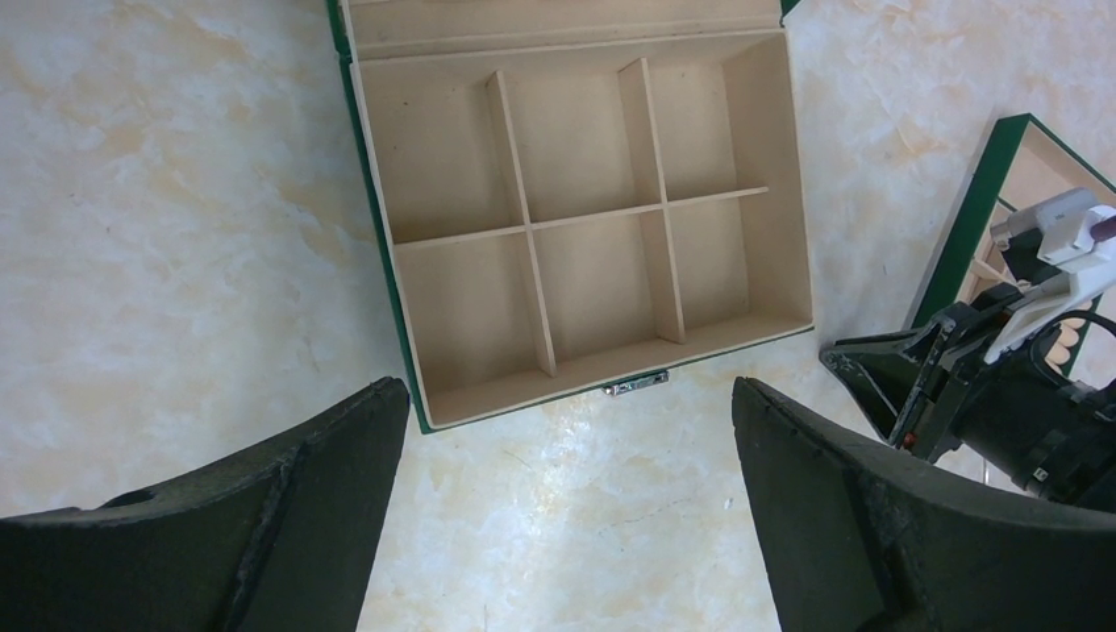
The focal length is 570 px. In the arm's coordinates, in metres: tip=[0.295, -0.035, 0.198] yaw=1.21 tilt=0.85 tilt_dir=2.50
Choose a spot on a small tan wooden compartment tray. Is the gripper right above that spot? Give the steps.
Small tan wooden compartment tray: at (583, 150)
Where the gripper would land: (470, 331)
Offset right in the picture ~ 0.065 m
Offset up in the picture ~ 0.105 m
Picture right, in the arm's axes = (cos(yaw), sin(yaw)) = (cos(1.21), sin(1.21)) = (0.353, 0.936)
Picture up, in the arm's axes = (-sin(yaw), cos(yaw)) = (-0.936, 0.353)
Move = offset right * picture right + offset up * picture up = 0.065 * (0.353, 0.936) + 0.105 * (-0.936, 0.353) = (-0.075, 0.098) m
Target = tip + move = (0.295, -0.035) + (-0.075, 0.098) = (0.220, 0.063) m
Length of the move = sqrt((-0.075)**2 + 0.098**2) = 0.123 m
Lined up (within 0.02 m)? 0.123 >= 0.02, so no
